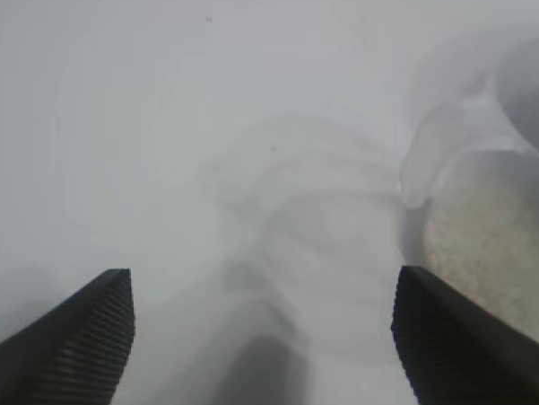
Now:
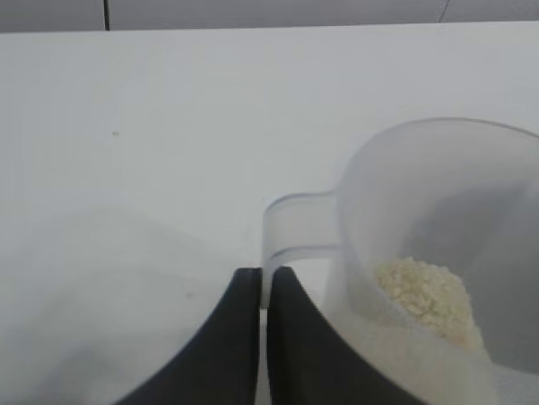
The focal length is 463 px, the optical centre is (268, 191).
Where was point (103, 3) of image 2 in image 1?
out of view
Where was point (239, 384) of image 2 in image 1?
on the gripper
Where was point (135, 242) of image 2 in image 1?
[217, 105]
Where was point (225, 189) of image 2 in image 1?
[301, 67]
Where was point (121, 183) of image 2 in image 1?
[205, 58]
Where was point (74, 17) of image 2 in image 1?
out of view
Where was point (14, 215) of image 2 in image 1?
[115, 79]
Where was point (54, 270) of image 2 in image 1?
[148, 122]
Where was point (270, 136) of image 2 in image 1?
[348, 23]
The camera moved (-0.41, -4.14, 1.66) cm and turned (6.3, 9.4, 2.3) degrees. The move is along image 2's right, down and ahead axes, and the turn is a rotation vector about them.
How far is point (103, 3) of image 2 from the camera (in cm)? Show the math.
Match in image 1: out of view, so can't triangulate
Depth ≈ 38.0 cm
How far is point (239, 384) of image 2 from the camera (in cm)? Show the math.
Match in image 1: it moves with the camera, so can't triangulate
Depth ≈ 6.9 cm
